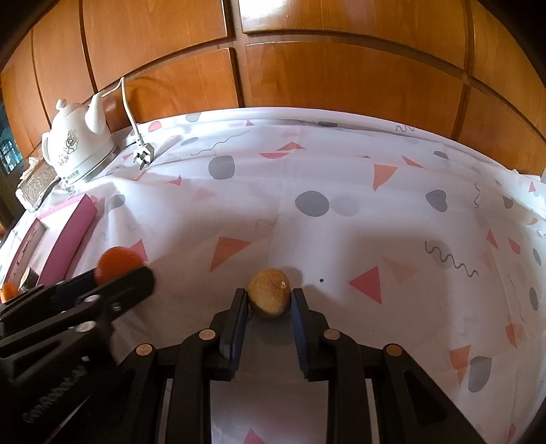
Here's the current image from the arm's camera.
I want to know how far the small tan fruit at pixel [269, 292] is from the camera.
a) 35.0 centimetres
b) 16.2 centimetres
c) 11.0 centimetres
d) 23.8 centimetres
c)
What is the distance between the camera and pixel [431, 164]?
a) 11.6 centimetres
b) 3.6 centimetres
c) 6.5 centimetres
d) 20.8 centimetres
d)
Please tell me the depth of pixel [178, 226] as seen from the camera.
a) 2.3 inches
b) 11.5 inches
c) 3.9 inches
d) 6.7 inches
d)
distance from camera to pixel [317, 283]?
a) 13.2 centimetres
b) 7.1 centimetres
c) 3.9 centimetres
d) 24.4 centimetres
a)
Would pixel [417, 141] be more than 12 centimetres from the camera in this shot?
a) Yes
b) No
a)
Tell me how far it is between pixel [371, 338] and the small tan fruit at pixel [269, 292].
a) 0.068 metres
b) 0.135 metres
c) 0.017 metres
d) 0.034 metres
a)
